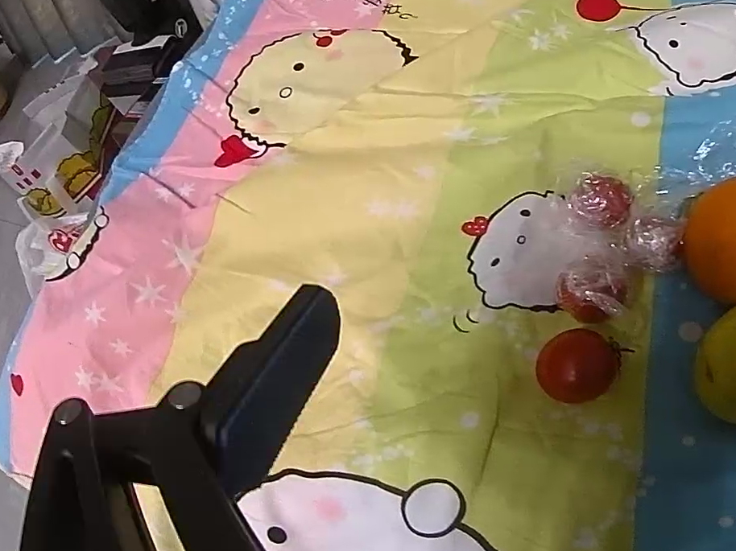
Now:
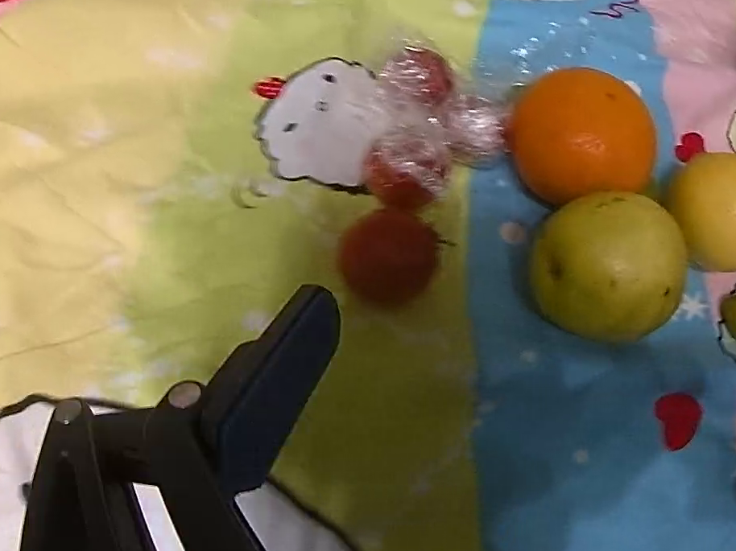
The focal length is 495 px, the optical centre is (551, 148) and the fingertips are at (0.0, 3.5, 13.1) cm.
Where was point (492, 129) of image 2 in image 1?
[664, 247]
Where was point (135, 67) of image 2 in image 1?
[358, 220]
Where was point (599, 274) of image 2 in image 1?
out of view
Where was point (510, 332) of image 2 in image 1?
[676, 421]
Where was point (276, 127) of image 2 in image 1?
[484, 262]
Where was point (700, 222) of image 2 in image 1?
out of view
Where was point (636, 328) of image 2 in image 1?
out of view
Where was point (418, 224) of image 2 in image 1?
[601, 338]
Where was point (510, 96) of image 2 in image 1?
[682, 210]
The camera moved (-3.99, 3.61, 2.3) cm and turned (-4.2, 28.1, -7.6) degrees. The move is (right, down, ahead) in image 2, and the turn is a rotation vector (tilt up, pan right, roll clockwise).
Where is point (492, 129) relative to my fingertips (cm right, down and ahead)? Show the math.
Match in image 1: (664, 247)
Lens distortion: small
With the camera's turn undone = (664, 247) rotated by (4.2, -28.1, 7.6) degrees = (405, 208)
Parallax in x = 405 - 492 = -87 px
Pixels from centre = 405 - 551 = -146 px
Depth = (focal length * move right - pixels from centre * move ahead) / parallax = (495 * (-3.99) - (-146) * 2.3) / (-87) = (-1975.05 - (-335.8)) / (-87) = -1639.25 / (-87) = 18.8 cm
Right of the camera = (x - centre x) * depth / focal length = (492 - 551) * 18.8 / 495 = -2.2 cm
Down from the camera = (y - centre y) * depth / focal length = (129 - 148) * 18.8 / 495 = -0.7 cm
Offset = (right, down, depth) - fingertips = (-2.2, -0.7, 18.8) - (0.0, 3.5, 13.1) = (-2.2, -4.2, 5.7) cm
Between the fingers? no
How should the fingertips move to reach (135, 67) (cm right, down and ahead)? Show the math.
Match in image 1: (358, 220)
Lens distortion: too large to triangulate
Depth: about 15.5 cm
Right of the camera: about -18.0 cm
Down from the camera: about -3.5 cm
Offset = (right, down, depth) - fingertips = (-18.0, -3.5, 15.5) - (0.0, 3.5, 13.1) = (-18.0, -7.0, 2.4) cm
Between the fingers? no
